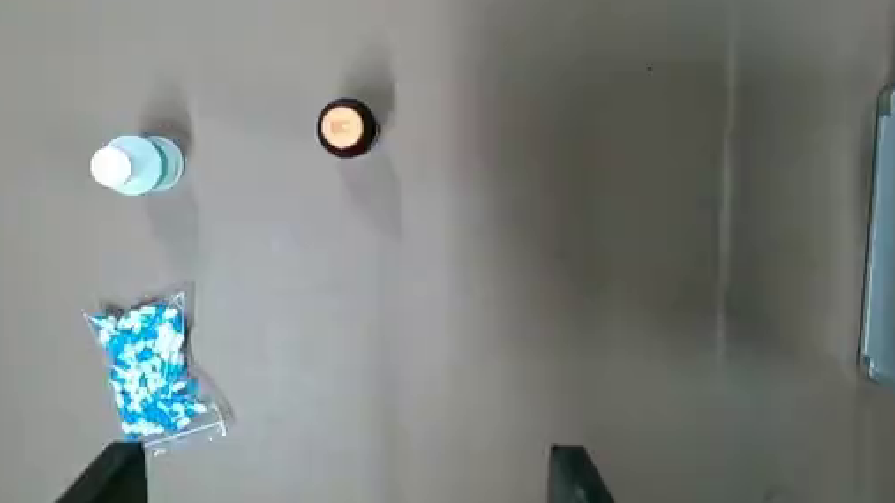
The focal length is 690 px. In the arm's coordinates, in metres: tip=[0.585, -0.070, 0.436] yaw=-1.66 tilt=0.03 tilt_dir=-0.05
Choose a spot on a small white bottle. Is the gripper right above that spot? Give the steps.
Small white bottle: at (135, 166)
Going straight down, the gripper lands at: (387, 243)
Offset right in the image ≈ -0.184 m
Offset up in the image ≈ 0.068 m
Image right, in the arm's axes = (cos(yaw), sin(yaw)) = (cos(-1.66), sin(-1.66)) = (-0.089, -0.996)
Image up, in the arm's axes = (-sin(yaw), cos(yaw)) = (0.996, -0.089)
Move = offset right × image right + offset up × image up = -0.184 × (-0.089, -0.996) + 0.068 × (0.996, -0.089) = (0.084, 0.177) m
Goal = tip + move = (0.585, -0.070) + (0.084, 0.177) = (0.669, 0.107) m
Distance to move = √(0.084² + 0.177²) = 0.196 m
Lined up (within 0.02 m)? 0.196 ≥ 0.02, so no
